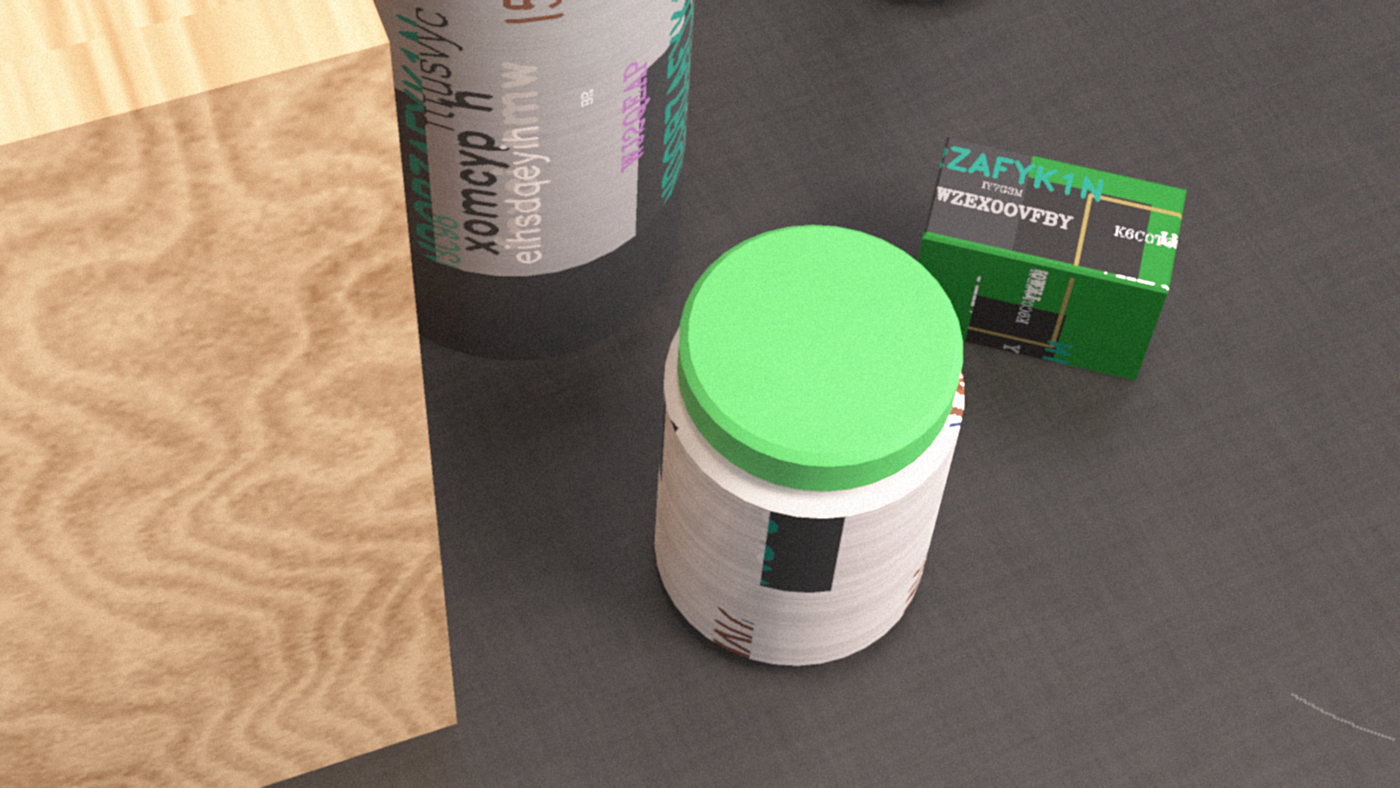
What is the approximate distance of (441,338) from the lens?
2.166 feet

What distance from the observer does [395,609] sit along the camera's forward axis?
54.7 centimetres

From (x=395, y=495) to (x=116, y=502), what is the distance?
0.196 ft

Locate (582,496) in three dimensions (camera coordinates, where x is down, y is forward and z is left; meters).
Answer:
(0.026, 0.642, 0.030)

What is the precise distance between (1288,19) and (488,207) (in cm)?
26.4

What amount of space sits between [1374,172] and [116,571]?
0.38m

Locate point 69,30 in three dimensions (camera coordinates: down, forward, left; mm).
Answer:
(-56, 387, 96)

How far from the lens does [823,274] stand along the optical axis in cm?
55.8

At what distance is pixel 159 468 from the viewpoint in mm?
465

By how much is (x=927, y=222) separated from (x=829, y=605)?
0.11 meters

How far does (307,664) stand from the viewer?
553mm

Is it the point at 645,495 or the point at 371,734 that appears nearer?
the point at 371,734

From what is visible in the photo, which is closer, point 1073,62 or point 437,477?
point 437,477

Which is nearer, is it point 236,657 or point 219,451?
point 219,451

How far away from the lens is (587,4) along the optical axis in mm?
545

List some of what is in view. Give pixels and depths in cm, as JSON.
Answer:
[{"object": "box", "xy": [1051, 255], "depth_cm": 63.4}]

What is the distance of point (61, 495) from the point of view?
1.510ft

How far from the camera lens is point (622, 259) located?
0.64 metres
